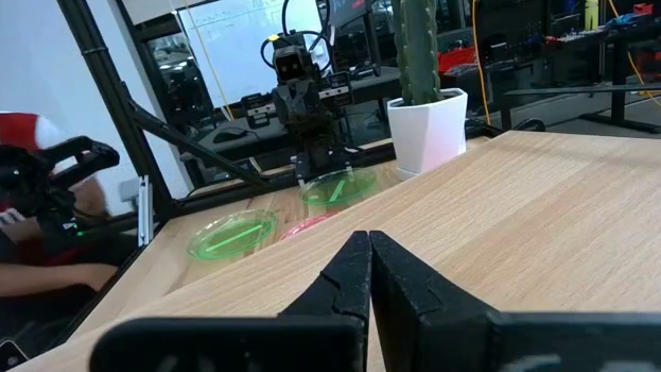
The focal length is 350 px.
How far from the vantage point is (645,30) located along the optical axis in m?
2.464

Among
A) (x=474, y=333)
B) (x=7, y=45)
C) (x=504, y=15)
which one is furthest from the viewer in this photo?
(x=7, y=45)

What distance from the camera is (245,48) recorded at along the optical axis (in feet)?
10.774

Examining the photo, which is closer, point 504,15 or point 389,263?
point 389,263

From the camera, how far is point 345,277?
7.2 cm

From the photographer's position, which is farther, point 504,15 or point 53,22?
point 53,22

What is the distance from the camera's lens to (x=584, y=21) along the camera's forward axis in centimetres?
270.4

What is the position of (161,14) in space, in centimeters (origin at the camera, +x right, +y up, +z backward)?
(-167.5, 170.4, -344.4)

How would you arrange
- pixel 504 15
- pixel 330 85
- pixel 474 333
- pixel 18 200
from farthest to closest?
pixel 504 15, pixel 18 200, pixel 330 85, pixel 474 333

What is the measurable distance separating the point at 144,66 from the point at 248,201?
3529 millimetres

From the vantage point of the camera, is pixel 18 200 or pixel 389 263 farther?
pixel 18 200

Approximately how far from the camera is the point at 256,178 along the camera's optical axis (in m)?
0.789

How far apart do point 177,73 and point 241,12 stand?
3.125ft

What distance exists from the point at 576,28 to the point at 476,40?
1.145 meters

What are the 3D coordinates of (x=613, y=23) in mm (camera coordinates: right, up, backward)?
(2179, 1245, -2577)

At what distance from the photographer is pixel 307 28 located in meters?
3.288

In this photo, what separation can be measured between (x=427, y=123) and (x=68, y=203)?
80.5cm

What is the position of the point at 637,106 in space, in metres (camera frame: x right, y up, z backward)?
(2.936, 0.756, -3.200)

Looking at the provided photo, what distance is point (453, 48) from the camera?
9.399ft

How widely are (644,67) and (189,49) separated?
4979 millimetres

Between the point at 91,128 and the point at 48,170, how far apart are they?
279.9 centimetres

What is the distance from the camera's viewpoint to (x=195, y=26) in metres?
3.208

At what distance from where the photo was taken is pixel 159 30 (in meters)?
3.504
